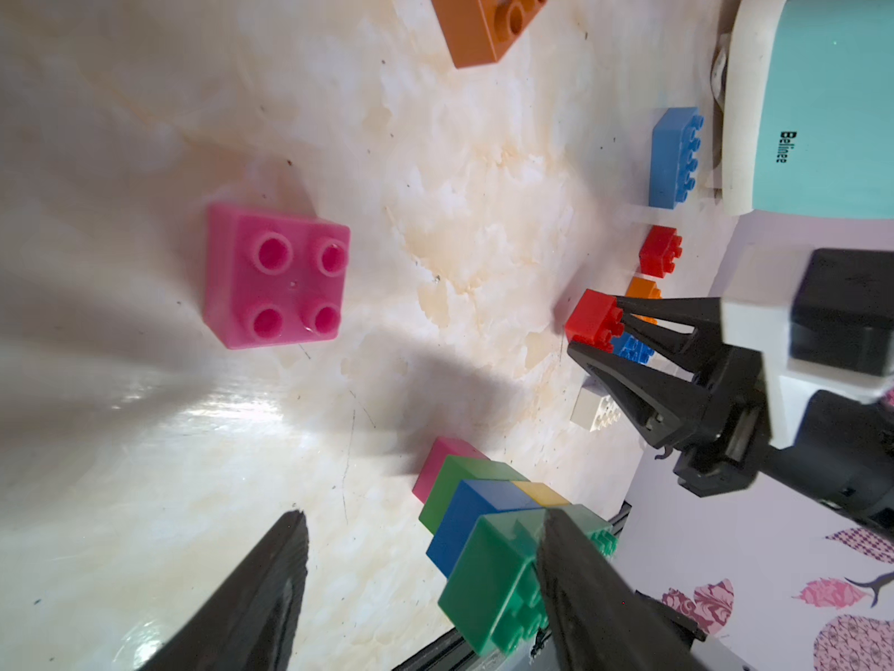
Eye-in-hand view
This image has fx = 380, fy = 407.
Along the tool axis, the small square pink plastic brick at <276, 259> sits beyond the tool tip by 0.025 meters.
Along the tool axis, the red two-by-two brick at <592, 327> sits beyond the tool tip by 0.145 meters.
Getting the TCP in line with the small square pink plastic brick at <276, 259> takes 0.034 meters to the left and 0.060 meters up.
The left/right gap between the gripper fingers and the red two-by-two brick at <592, 327> measures 0.108 meters to the right.
